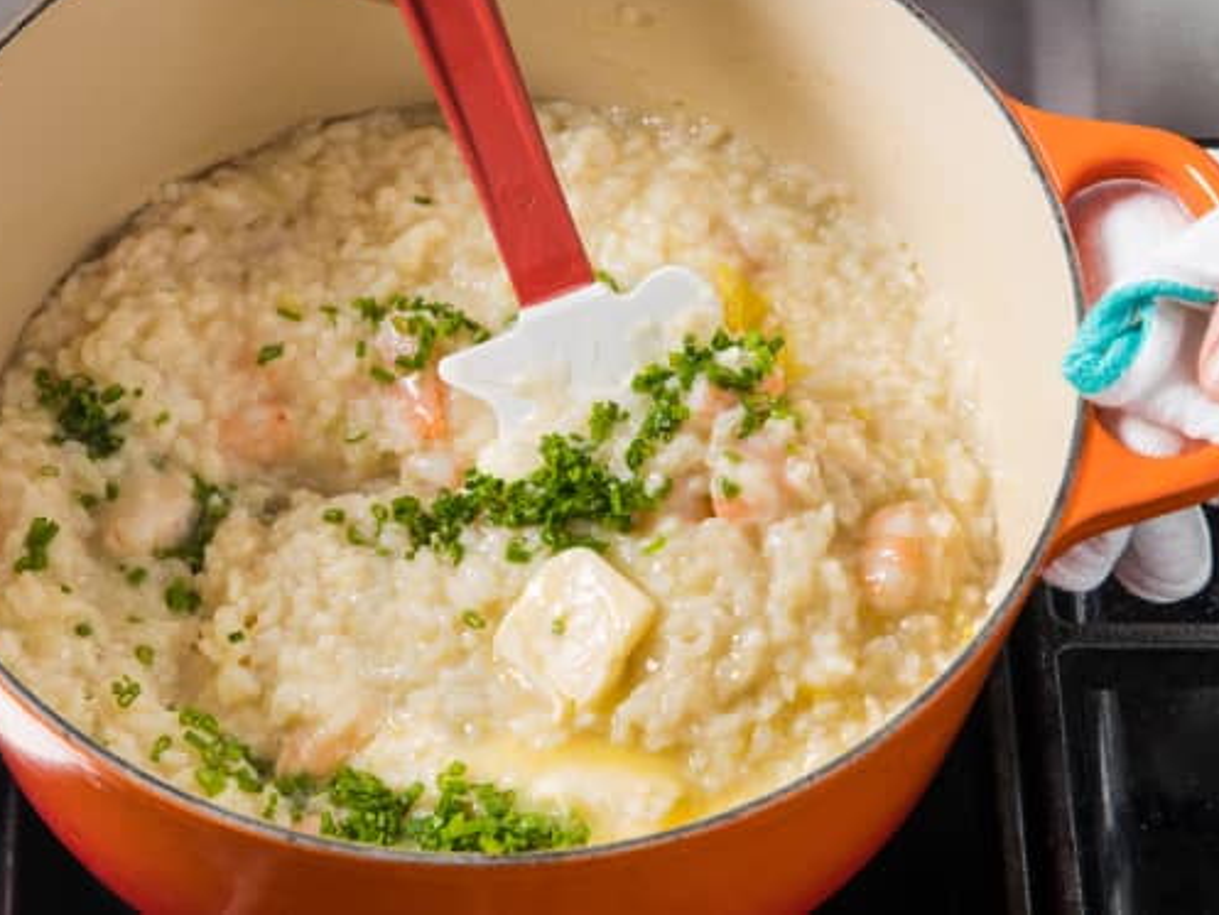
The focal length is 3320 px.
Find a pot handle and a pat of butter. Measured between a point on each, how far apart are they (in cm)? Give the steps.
Pot handle: at (1100, 452), depth ≈ 73.8 cm
Pat of butter: at (572, 629), depth ≈ 78.8 cm
Offset in the image plane ≈ 12.3 cm
Depth offset = 78.8 - 73.8 = 5.0 cm
Total distance = √(offset in the image plane² + depth offset²) = √(12.3² + 5.0²) = 13.3 cm
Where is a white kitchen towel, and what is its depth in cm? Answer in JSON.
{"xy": [1166, 349], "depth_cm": 75.1}
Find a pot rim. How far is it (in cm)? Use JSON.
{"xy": [398, 854], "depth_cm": 68.1}
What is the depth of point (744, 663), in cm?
78.8
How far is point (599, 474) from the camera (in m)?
0.815
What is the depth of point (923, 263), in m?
0.890
